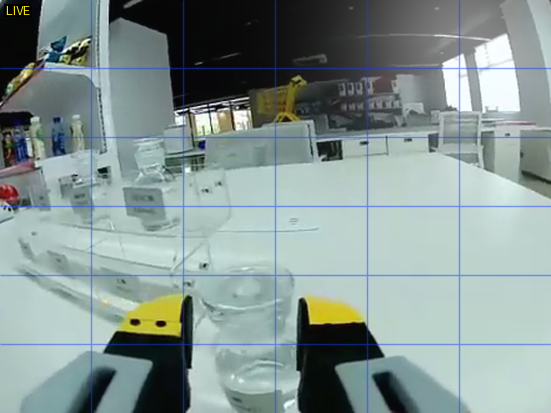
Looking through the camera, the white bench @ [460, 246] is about 25.8 centimeters away.
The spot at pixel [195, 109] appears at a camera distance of 494.2 centimeters.
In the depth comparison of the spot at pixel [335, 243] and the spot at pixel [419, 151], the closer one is the spot at pixel [335, 243].
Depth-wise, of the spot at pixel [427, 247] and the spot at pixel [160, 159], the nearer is the spot at pixel [160, 159].
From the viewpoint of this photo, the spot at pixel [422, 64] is 398.1 centimeters away.
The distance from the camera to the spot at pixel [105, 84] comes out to 90.1 centimeters.
